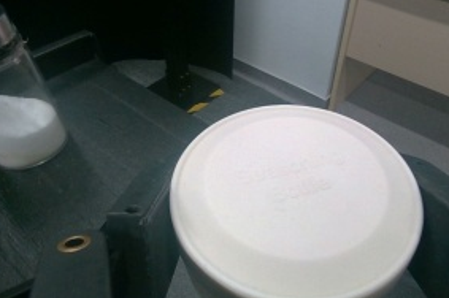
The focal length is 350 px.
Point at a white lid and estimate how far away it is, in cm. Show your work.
Position in the image: (295, 198)
Edge pixels: (172, 206), (421, 206)
Span in the image = 421 − 172 = 249 px
Actual span ≈ 5.8 cm
Distance from the camera = focal length × actual span ÷ span in the image = 350 × 5.8 ÷ 249 = 8.2 cm
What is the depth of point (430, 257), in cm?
8.3
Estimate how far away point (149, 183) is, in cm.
8.9
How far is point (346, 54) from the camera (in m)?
1.59
